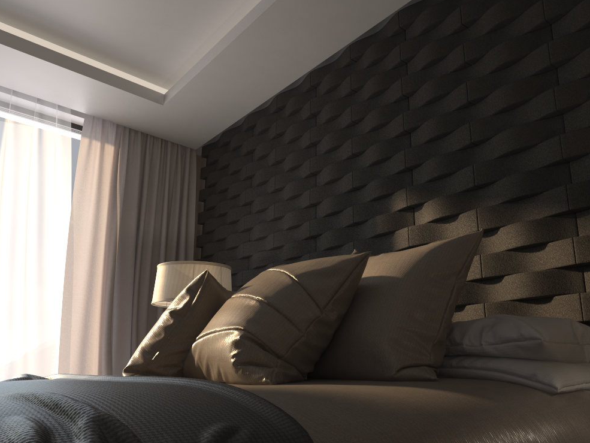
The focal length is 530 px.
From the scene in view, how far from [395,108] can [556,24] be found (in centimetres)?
91

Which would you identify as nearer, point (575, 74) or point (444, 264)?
point (444, 264)

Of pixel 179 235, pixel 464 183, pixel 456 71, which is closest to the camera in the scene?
pixel 464 183

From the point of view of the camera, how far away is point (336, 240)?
2938mm

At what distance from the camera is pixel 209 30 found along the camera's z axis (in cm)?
337

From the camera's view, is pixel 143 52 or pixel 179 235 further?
pixel 179 235

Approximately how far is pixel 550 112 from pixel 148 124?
3.20m

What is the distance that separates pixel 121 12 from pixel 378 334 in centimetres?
263

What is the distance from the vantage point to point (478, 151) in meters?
2.26

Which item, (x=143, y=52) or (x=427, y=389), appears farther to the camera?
(x=143, y=52)

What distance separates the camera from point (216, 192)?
172 inches

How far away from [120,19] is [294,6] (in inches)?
45.2

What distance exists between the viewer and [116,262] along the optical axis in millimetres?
4035

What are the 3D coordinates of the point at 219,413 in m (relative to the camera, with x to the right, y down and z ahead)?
(-0.12, 0.30, 0.84)

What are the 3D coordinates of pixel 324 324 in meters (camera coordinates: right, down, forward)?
(0.09, 0.31, 1.61)

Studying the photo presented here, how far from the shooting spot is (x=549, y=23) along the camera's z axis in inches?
80.5

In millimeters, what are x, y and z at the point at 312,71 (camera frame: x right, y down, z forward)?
(115, -969, 3412)

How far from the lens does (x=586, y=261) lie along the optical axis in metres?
1.75

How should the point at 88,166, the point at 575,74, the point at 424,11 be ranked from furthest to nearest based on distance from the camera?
the point at 88,166 → the point at 424,11 → the point at 575,74

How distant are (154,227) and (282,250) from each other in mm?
1461

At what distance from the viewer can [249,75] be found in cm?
352

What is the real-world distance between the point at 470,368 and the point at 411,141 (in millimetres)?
1363

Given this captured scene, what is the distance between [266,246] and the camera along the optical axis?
3595mm
